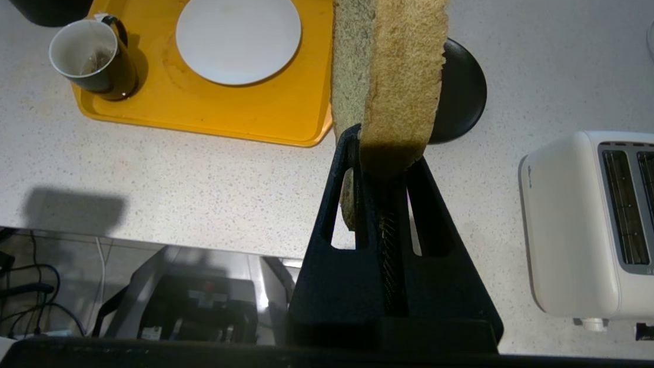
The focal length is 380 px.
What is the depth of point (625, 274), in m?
0.40
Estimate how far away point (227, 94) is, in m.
0.62
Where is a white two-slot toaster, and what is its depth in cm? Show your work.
Location: (608, 221)
Endpoints: (605, 131), (626, 318)
Span in pixels = √((626 - 605)² + (318 - 131)²) = 188 px
Real span ≈ 21.1 cm
Distance from the camera = focal length × real span / span in pixels = 380 × 21.1 / 188 = 42.6 cm
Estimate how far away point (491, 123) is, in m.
0.63
